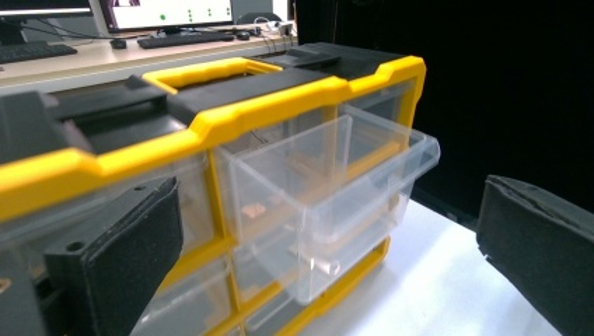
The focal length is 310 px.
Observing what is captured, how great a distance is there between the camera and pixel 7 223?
0.444ft

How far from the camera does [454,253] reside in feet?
1.63

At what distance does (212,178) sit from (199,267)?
7.0 cm

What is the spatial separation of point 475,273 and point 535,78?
62.3 centimetres

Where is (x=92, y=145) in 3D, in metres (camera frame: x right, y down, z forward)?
(-0.116, -0.013, 0.170)

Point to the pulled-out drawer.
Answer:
(330, 189)

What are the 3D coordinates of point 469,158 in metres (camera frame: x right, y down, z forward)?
(0.580, -0.032, 1.017)

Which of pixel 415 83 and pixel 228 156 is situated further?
pixel 415 83

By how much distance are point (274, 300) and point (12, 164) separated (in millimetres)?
244

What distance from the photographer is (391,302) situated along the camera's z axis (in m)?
0.42

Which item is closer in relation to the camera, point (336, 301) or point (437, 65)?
point (336, 301)

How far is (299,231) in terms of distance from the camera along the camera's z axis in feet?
0.51

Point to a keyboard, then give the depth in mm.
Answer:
(189,38), 1501 mm

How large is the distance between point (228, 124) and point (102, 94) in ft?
0.40

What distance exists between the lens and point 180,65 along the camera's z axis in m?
1.30

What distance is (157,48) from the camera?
1.41 metres

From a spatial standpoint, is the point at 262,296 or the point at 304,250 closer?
the point at 304,250

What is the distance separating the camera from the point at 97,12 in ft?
4.41

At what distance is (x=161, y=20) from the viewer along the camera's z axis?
4.916 feet
